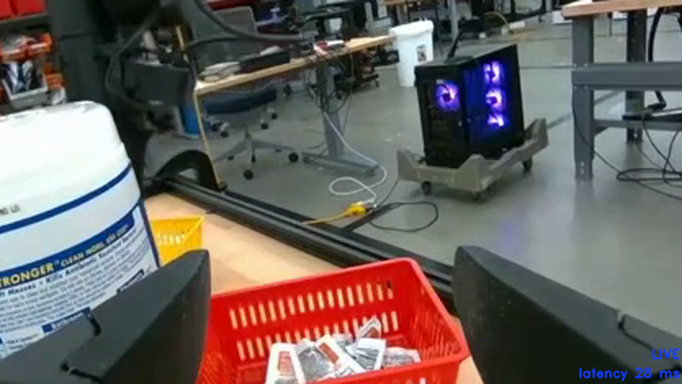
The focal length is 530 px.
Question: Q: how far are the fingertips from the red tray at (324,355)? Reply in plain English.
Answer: 24.5cm in a straight line.

